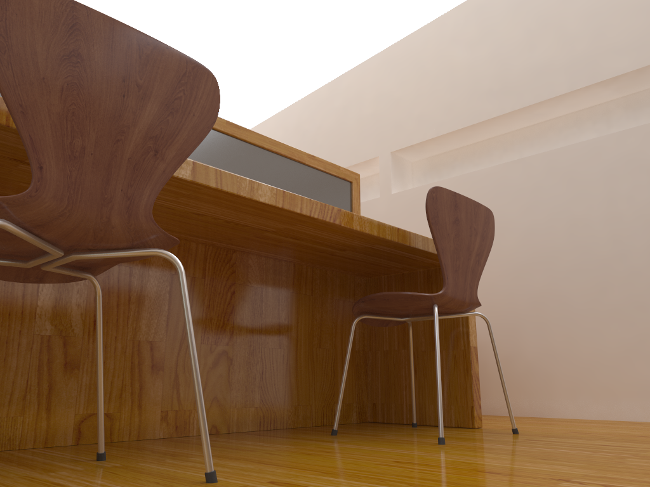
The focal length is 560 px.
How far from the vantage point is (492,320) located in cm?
269

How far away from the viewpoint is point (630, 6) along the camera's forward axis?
8.22 ft

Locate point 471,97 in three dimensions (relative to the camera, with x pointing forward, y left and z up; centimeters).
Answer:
(300, -78, 78)

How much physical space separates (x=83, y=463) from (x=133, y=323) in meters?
0.51

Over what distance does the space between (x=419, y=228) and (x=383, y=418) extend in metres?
1.26

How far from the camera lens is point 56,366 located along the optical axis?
4.44 feet

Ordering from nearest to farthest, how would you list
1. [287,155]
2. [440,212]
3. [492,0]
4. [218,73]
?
[440,212]
[287,155]
[492,0]
[218,73]

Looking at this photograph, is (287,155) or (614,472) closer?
(614,472)

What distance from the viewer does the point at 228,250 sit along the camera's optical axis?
1.79 m

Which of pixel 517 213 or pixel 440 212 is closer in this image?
pixel 440 212

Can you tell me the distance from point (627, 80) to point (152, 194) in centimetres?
240

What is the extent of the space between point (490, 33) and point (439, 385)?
2219mm

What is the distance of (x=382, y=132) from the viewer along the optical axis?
3.39 meters

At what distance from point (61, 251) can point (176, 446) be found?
0.68 m

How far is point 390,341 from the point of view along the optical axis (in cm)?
214

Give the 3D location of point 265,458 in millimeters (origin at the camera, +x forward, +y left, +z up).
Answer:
(1121, 118, -429)

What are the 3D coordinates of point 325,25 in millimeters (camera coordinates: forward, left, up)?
(4123, -2, 1597)

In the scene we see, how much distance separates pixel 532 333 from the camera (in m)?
2.55

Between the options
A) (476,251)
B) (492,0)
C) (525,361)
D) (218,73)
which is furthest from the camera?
(218,73)

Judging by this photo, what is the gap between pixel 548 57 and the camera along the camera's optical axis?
108 inches

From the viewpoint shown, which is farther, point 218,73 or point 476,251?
point 218,73

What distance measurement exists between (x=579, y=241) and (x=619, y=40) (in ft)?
3.02

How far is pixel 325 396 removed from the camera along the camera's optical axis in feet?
6.56
